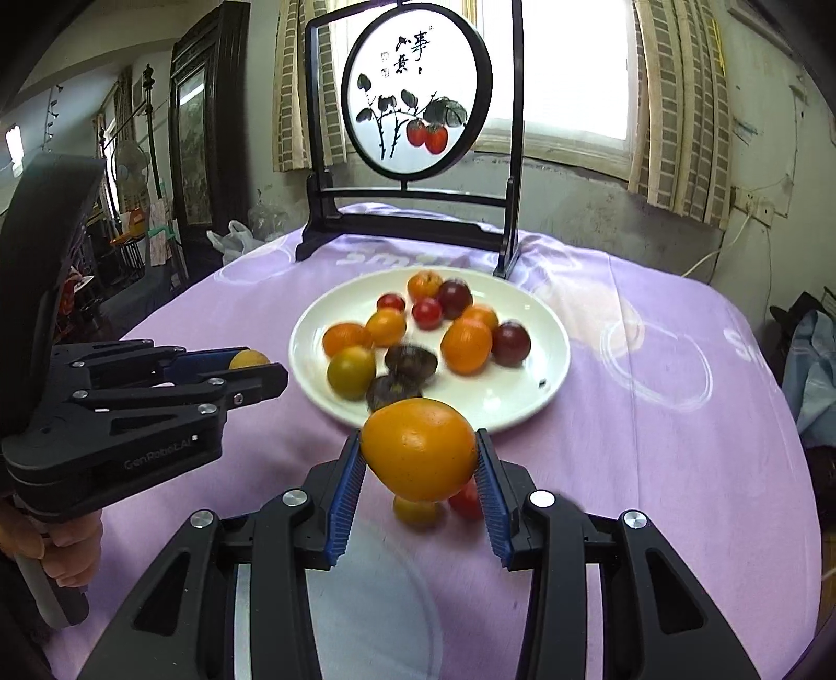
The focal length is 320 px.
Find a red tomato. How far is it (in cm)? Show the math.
Pixel: (428, 315)
Endpoints: (420, 299), (435, 328)
Size in pixels = sqrt((435 - 420)^2 + (328 - 299)^2) = 33 px
Physical size: about 3.3 cm
Distance from the camera = focal length * physical size / size in pixels = 320 * 3.3 / 33 = 32.0 cm
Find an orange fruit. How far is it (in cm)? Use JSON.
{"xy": [419, 444], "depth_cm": 9.6}
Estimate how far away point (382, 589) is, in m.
0.149
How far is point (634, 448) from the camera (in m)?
0.210
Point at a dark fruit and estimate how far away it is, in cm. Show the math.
Pixel: (512, 343)
Endpoints: (511, 321), (511, 366)
Size in pixels = 366 - 321 = 45 px
Physical size: about 4.0 cm
Distance from the camera = focal length * physical size / size in pixels = 320 * 4.0 / 45 = 28.4 cm
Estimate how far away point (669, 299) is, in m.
0.366
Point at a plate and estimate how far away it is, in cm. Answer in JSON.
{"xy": [495, 400], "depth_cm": 25.5}
